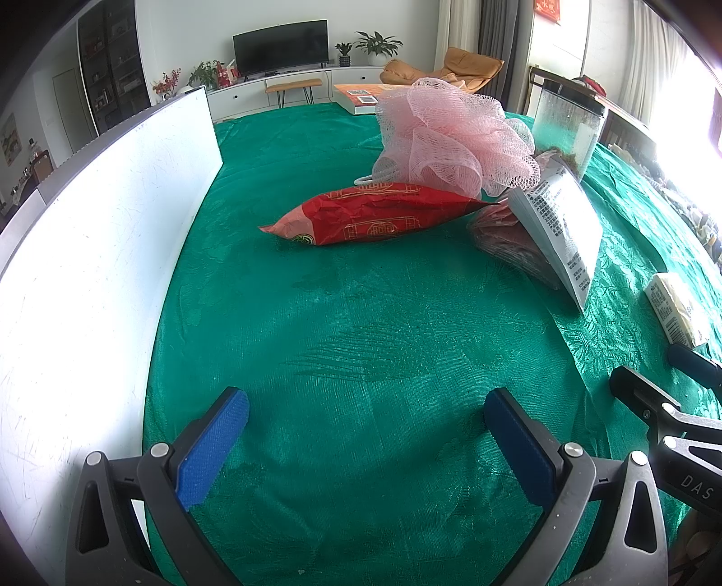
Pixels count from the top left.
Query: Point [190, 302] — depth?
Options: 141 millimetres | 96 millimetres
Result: 141 millimetres
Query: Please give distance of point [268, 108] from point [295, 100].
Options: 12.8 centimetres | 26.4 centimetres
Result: 26.4 centimetres
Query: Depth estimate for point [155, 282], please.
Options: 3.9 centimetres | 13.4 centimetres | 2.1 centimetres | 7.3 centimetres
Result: 13.4 centimetres
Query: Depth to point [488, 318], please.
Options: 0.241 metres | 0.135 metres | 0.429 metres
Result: 0.135 metres
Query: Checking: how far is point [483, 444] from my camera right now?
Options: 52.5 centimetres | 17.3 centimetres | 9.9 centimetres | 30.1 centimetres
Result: 9.9 centimetres
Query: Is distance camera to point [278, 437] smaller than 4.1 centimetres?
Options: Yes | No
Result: No
